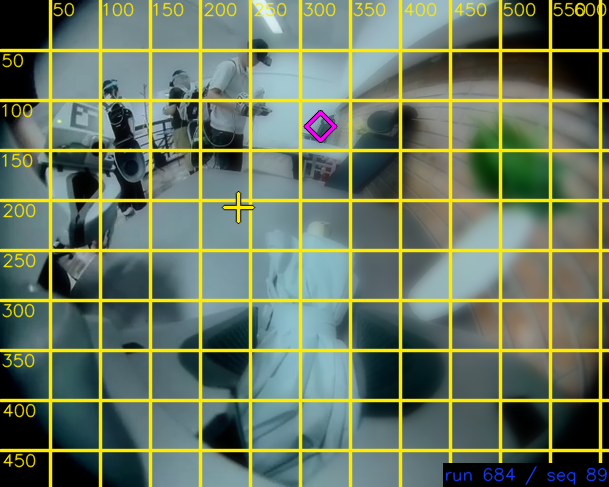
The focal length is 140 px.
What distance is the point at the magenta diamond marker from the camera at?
Roughly 3035 mm.

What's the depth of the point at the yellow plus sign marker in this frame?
I'd say 325 mm.

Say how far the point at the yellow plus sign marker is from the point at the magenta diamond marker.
My estimate is 3928 mm.

